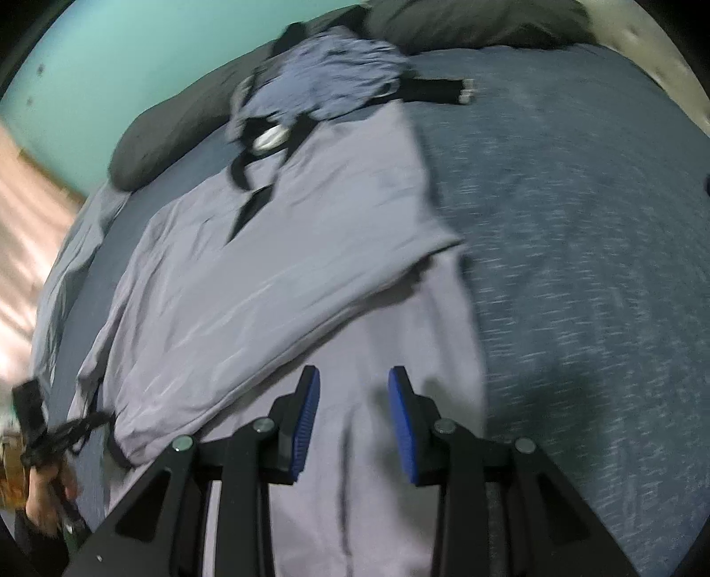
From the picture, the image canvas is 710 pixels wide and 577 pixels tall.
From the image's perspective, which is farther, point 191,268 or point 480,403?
point 191,268

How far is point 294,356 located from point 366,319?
57 millimetres

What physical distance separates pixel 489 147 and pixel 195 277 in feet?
1.264

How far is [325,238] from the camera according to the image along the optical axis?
0.227 meters

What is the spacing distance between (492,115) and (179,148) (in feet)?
2.938

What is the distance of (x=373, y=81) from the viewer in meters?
0.373

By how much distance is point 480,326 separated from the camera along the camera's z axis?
0.178 meters

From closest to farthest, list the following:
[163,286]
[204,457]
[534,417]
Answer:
[204,457], [534,417], [163,286]

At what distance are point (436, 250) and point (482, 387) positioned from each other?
0.095 metres

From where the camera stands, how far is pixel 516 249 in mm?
189

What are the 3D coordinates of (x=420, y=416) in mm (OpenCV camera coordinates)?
(22, 37, 83)

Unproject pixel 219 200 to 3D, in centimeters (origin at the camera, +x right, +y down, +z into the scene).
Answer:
(-21.2, -16.5, 37.4)

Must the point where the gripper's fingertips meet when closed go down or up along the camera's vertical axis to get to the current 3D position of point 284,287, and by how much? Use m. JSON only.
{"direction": "up", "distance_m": 0.051}

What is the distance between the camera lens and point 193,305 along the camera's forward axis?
0.871 feet

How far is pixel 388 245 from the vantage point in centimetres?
18.9

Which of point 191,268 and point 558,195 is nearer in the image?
point 558,195

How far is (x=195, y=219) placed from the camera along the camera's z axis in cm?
37.1

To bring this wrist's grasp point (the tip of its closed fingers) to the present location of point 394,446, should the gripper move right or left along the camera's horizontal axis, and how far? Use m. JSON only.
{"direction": "right", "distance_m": 0.024}

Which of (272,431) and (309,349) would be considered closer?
(272,431)

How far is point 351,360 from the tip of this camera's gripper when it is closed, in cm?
5.0

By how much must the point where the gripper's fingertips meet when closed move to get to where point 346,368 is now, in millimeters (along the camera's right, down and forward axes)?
(-6, 5, 48)

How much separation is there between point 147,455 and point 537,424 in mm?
375

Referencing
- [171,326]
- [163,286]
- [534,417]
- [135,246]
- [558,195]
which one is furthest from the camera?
[135,246]

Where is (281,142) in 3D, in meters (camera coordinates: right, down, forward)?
(-0.128, -0.289, 0.414)

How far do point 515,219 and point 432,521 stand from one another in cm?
23.4

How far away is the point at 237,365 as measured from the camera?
199 millimetres

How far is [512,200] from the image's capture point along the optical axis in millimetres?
206
